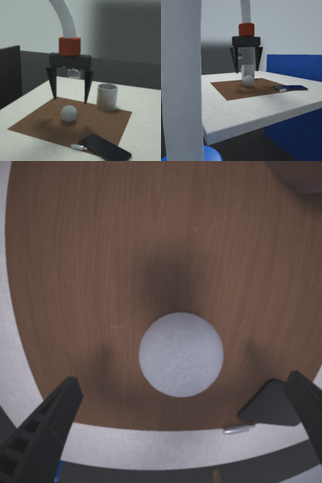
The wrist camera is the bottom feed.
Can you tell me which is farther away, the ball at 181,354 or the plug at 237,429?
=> The plug
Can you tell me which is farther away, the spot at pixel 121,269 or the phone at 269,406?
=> The phone at 269,406
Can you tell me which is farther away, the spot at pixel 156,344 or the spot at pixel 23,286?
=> The spot at pixel 23,286
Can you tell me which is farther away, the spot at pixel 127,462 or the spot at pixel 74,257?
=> The spot at pixel 127,462
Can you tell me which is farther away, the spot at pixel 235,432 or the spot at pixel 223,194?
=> The spot at pixel 235,432
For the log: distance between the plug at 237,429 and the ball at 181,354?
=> 178 millimetres
